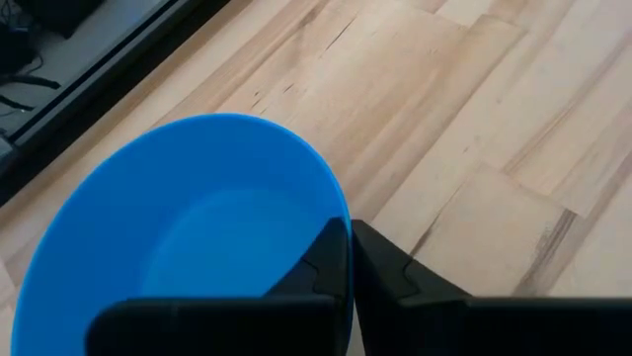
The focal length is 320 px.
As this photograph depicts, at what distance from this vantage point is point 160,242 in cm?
13.9

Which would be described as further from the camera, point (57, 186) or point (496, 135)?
point (57, 186)

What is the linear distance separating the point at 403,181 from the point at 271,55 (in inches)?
4.70

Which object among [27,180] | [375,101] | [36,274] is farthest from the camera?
[27,180]

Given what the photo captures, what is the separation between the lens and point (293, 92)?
18.8cm

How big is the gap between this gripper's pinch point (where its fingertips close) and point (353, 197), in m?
0.046

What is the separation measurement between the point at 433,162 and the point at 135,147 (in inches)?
5.12

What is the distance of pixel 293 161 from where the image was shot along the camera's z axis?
11.9 centimetres

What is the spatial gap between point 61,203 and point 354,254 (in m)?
0.188

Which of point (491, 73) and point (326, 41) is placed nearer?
point (491, 73)

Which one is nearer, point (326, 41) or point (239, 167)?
point (239, 167)

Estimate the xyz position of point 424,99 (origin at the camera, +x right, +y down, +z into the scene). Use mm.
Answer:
(56, -43, 170)

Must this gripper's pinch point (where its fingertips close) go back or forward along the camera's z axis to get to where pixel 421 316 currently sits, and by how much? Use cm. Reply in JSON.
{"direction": "back", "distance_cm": 6.2}

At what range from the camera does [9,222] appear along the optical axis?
18.7 cm

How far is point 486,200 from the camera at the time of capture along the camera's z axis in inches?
5.56

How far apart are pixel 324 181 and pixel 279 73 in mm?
114

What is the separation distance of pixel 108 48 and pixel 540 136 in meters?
0.263

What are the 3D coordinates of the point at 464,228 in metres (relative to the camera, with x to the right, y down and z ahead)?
(0.063, 0.021, 0.138)

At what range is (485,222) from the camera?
0.137 metres

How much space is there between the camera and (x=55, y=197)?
0.618 ft

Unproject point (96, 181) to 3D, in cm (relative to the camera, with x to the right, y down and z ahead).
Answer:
(-8.5, 0.0, 12.1)

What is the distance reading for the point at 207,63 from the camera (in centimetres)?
21.3

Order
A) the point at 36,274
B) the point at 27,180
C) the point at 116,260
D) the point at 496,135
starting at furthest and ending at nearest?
the point at 27,180, the point at 496,135, the point at 116,260, the point at 36,274

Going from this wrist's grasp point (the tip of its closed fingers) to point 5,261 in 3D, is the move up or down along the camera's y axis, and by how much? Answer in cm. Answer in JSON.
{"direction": "down", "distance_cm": 2.6}

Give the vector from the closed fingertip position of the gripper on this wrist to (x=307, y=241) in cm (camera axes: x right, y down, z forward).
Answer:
(-1.5, 0.5, 1.9)

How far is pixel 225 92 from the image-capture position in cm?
19.9
